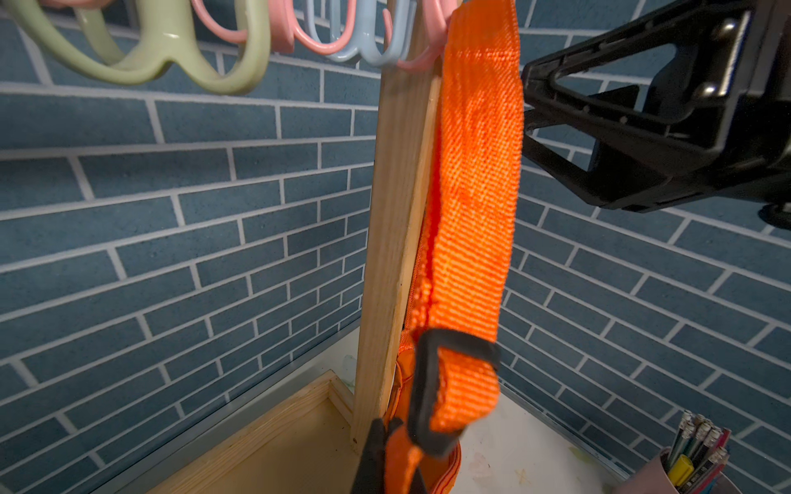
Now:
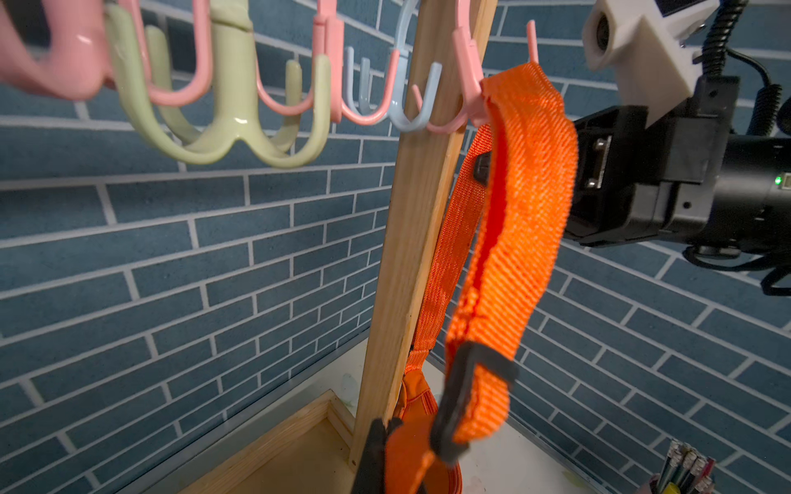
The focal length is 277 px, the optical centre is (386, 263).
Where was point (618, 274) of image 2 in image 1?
[627, 242]
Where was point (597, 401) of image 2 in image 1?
[606, 376]
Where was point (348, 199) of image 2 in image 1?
[341, 175]
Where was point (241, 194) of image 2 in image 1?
[226, 168]
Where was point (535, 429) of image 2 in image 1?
[542, 406]
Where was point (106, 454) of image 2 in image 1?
[108, 435]
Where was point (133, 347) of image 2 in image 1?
[125, 328]
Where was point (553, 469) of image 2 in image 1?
[560, 444]
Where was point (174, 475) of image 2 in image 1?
[177, 455]
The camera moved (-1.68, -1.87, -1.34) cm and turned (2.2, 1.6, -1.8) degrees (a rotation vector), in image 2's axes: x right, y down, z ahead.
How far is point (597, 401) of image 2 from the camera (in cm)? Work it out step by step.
Match in image 1: (606, 376)
Lens distortion: small, but non-square pixels can throw off triangulation
Estimated depth: about 50.2 cm
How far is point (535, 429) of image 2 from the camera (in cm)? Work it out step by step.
Match in image 1: (542, 406)
Lens distortion: small, but non-square pixels can throw off triangulation
Estimated depth: about 59.5 cm
